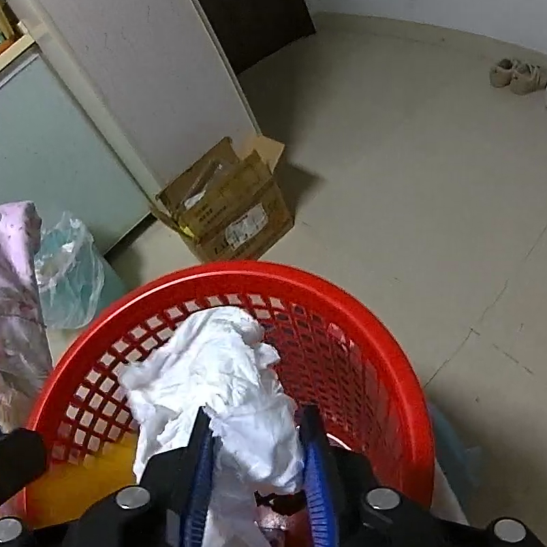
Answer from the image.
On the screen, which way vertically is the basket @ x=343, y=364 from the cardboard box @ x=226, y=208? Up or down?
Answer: down
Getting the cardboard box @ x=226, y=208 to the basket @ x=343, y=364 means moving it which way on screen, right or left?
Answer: right
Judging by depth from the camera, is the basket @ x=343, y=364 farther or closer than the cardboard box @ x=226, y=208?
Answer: closer
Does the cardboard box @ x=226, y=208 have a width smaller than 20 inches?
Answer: yes
